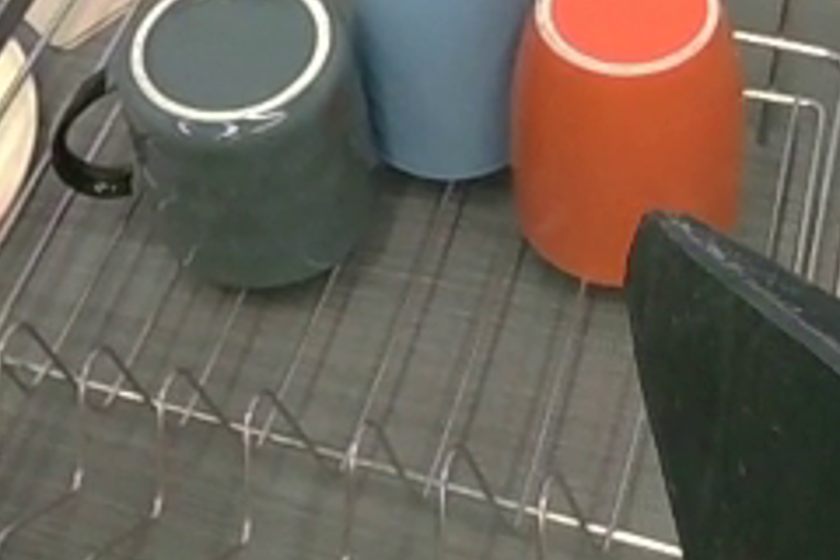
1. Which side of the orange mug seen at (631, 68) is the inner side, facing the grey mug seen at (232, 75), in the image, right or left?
Left
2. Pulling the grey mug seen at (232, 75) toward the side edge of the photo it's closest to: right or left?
Left
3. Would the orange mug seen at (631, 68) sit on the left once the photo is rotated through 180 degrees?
Yes
